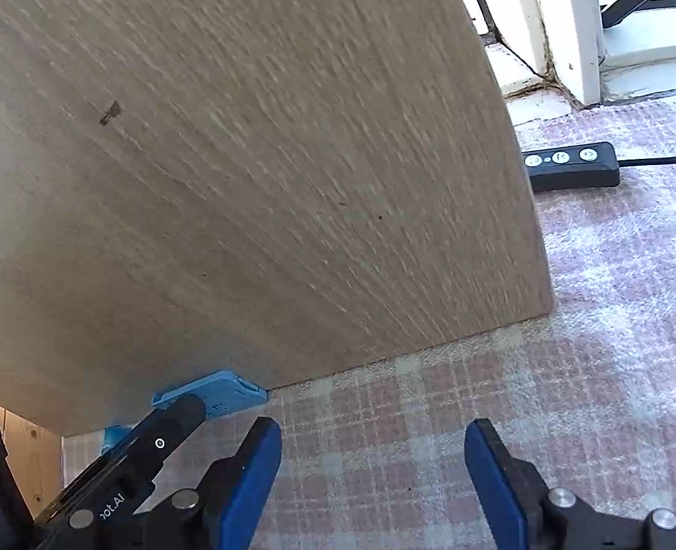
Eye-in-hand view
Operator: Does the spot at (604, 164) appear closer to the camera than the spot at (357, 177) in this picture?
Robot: No
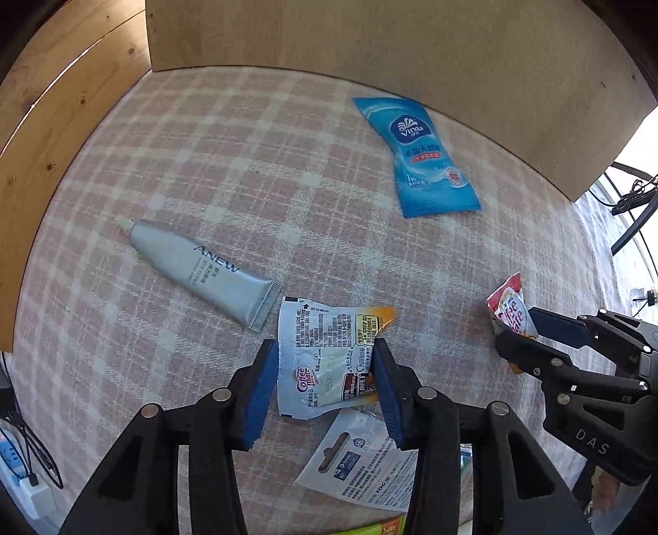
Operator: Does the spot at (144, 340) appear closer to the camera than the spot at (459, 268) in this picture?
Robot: Yes
